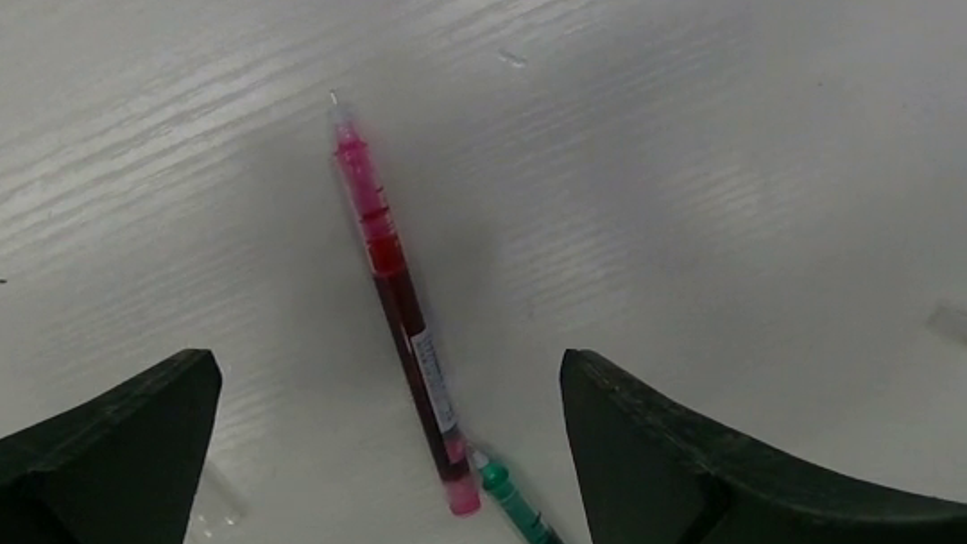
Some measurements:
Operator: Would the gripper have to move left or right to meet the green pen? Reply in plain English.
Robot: Right!
